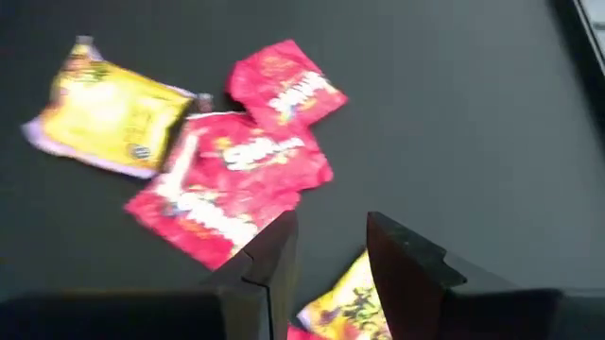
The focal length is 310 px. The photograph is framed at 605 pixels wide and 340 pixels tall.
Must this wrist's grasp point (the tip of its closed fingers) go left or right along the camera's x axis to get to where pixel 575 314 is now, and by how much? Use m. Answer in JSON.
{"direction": "right", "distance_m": 0.020}

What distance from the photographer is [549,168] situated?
11.91 inches

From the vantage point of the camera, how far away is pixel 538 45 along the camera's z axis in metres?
0.363

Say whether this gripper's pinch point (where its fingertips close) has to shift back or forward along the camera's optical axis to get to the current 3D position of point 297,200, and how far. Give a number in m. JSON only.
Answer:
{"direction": "forward", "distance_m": 0.102}

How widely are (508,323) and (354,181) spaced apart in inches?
7.60

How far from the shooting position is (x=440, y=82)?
0.968ft

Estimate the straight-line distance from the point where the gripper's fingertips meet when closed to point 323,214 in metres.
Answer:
0.109

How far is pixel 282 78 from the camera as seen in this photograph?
23.6 centimetres

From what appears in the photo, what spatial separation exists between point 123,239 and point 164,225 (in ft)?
0.079

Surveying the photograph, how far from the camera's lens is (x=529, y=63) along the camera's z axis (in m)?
0.347

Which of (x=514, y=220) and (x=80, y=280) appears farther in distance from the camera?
(x=514, y=220)

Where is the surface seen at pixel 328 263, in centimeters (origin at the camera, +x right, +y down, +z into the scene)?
(1.5, 6.2, 20.8)

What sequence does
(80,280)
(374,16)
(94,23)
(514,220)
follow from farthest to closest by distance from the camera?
(374,16) → (514,220) → (94,23) → (80,280)

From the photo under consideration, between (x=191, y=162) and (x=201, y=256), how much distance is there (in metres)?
0.058

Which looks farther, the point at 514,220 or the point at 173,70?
the point at 514,220

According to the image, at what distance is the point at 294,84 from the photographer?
23.7cm

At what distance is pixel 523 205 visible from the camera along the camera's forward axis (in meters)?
0.277

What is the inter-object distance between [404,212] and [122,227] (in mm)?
193

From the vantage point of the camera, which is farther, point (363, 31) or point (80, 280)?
point (363, 31)

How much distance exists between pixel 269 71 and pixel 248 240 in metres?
0.127

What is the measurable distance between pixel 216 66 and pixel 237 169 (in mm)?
85

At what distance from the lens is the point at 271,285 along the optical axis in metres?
0.067

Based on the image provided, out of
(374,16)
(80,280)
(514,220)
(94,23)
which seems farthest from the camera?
(374,16)

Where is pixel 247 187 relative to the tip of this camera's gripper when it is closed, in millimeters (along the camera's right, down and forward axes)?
(-49, -8, 92)

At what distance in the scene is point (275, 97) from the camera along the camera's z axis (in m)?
0.226

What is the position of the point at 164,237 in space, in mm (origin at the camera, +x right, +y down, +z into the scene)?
(-85, 40, 183)

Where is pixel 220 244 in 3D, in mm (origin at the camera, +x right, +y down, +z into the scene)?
(-52, 45, 187)
